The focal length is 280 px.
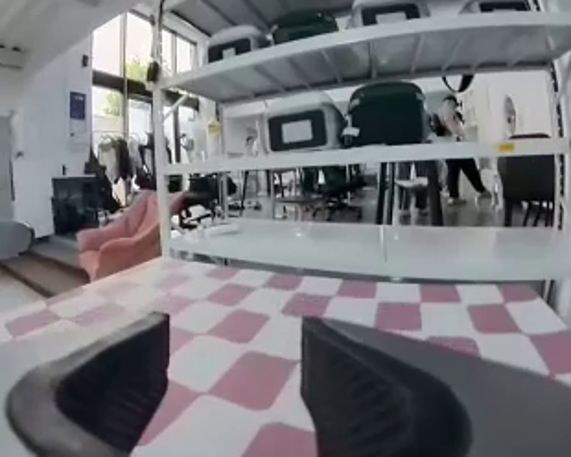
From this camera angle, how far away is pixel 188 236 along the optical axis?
1.34 m

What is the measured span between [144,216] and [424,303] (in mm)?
2192

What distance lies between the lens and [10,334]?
28.5 centimetres

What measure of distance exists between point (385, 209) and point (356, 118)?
1.20 meters

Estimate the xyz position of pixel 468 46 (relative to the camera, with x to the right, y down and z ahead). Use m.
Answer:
(0.784, -0.691, 0.917)

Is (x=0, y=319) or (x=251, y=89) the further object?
(x=251, y=89)

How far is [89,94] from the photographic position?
144.00 inches

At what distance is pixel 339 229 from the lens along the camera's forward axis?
59.06 inches

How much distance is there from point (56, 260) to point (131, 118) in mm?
3638

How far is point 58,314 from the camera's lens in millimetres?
371

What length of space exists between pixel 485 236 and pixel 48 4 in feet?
13.76

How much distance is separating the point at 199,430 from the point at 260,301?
0.26m

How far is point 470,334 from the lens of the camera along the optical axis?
34.1cm

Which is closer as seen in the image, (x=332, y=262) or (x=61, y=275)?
(x=332, y=262)

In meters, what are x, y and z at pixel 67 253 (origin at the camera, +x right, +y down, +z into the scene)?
(-2.399, 0.366, 2.542)

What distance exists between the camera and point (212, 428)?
0.731ft

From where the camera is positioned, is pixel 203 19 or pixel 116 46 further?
pixel 116 46

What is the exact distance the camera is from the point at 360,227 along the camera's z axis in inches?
59.98

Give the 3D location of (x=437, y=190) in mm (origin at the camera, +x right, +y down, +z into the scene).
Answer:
(1045, -230, 1836)

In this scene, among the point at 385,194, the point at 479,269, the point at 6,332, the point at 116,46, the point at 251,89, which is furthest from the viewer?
the point at 116,46

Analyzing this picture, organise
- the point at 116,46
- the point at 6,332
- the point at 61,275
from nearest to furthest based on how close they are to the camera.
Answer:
the point at 6,332 → the point at 61,275 → the point at 116,46

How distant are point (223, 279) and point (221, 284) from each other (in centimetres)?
2.7

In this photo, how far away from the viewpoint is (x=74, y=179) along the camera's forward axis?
3399 millimetres
